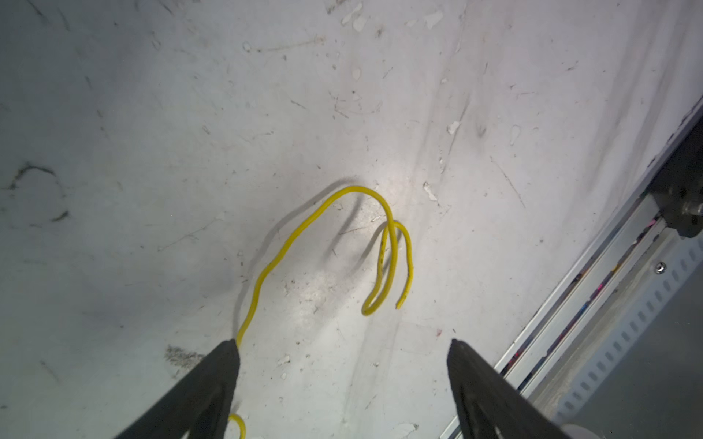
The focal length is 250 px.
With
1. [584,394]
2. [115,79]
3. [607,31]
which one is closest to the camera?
[115,79]

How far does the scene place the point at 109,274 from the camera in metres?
0.104

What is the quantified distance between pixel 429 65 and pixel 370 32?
0.032 meters

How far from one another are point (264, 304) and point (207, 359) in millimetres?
44

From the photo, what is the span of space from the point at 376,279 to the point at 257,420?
10.1 cm

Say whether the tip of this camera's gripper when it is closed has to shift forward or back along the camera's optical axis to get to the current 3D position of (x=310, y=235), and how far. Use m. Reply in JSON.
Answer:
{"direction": "forward", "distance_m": 0.028}

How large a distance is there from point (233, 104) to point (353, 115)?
0.167ft

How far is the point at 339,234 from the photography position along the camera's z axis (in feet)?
0.414

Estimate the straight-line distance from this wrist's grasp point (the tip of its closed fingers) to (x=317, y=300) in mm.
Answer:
41

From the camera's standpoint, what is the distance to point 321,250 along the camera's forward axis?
126 mm

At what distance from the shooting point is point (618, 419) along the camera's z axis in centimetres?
25.7

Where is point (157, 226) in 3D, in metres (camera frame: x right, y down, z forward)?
(-0.079, 0.004, 0.104)

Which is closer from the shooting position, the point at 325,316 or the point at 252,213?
the point at 252,213

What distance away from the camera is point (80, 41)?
0.084 m

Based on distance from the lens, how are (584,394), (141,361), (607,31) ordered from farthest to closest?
(584,394) → (607,31) → (141,361)

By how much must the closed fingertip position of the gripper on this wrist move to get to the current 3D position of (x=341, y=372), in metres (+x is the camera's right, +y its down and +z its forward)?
(-0.001, 0.036, 0.053)

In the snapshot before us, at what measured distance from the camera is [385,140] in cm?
12.1

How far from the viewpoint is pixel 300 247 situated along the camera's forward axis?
123 mm

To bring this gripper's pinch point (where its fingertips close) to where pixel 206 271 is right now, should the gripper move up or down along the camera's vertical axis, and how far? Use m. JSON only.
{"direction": "up", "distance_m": 0.027}

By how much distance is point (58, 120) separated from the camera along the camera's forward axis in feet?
0.288

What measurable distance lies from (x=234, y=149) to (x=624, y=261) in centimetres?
29.7

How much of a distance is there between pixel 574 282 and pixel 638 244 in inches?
2.58

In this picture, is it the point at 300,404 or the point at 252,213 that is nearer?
the point at 252,213

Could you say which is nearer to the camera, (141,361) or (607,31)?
(141,361)

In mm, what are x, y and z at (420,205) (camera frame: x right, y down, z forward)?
(41, -6, 134)

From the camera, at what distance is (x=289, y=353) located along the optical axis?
13.5cm

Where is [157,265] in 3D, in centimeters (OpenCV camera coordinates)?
(-8.2, 2.0, 10.8)
